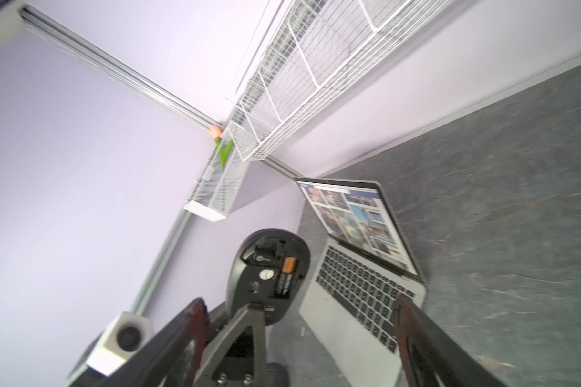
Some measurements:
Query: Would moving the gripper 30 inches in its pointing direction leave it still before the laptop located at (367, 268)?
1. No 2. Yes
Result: 1. No
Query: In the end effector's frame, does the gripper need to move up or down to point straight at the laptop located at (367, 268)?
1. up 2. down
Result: 2. down
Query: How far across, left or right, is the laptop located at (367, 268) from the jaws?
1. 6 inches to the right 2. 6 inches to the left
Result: 1. 6 inches to the right
